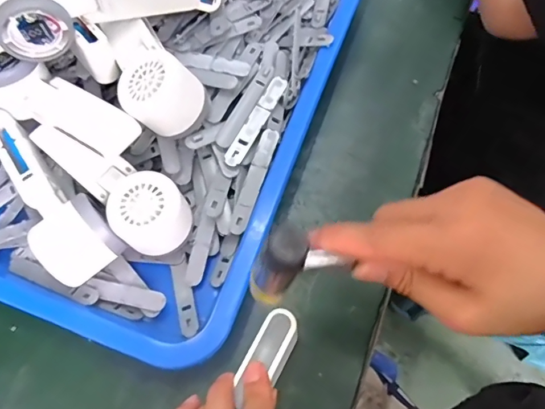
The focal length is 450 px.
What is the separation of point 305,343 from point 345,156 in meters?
0.173

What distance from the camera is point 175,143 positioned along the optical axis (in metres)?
0.393

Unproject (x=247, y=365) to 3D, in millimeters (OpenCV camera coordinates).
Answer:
(-17, 107, 297)

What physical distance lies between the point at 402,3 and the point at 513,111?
177mm

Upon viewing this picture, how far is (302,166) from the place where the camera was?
416mm

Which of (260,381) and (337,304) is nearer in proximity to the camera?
(260,381)

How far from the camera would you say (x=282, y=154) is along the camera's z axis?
38.2 cm

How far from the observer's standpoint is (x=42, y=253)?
330 millimetres

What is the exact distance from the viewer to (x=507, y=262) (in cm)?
22.3

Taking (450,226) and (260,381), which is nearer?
(450,226)

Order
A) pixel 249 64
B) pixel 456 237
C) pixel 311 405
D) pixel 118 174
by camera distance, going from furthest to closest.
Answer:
pixel 249 64
pixel 118 174
pixel 311 405
pixel 456 237

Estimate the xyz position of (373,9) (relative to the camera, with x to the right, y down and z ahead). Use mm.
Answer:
(112, -215, 496)

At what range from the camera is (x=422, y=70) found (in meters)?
0.448

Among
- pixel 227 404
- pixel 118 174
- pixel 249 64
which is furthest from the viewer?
pixel 249 64

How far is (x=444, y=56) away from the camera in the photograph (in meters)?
0.459

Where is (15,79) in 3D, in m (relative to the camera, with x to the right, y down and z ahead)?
(-0.221, -0.107, 0.377)

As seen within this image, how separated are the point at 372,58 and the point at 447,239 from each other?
28.7 cm

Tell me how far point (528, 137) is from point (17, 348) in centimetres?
57.3

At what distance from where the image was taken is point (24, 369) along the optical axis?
355 millimetres

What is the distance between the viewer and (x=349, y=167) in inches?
16.17

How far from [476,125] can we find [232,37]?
31.9 cm

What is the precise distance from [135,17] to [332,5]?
0.216 meters
